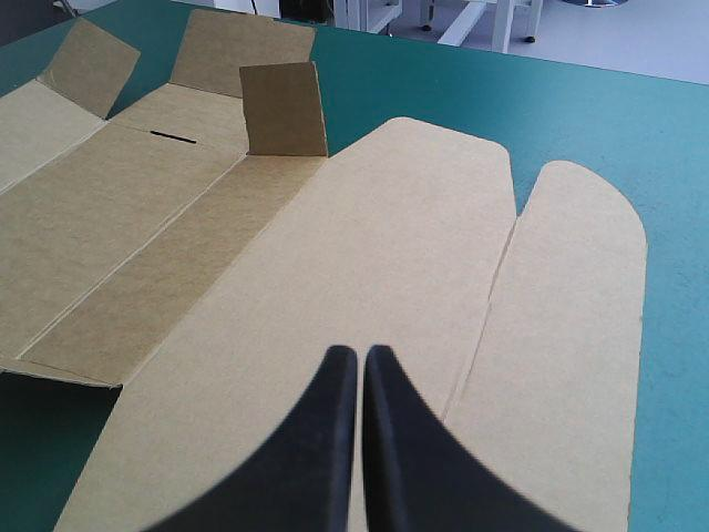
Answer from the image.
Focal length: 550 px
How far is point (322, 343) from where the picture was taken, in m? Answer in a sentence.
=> Point (322, 343) is at a depth of 0.364m.
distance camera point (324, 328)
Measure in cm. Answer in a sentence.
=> The range from the camera to point (324, 328) is 37.3cm.
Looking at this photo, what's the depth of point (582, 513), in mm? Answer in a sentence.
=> Point (582, 513) appears at a camera distance of 281mm.
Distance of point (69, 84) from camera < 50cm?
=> No.
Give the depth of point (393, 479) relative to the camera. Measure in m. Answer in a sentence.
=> Point (393, 479) lies at roughly 0.071m from the camera.
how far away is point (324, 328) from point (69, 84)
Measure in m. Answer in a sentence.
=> The straight-line distance between point (69, 84) and point (324, 328) is 0.442m.
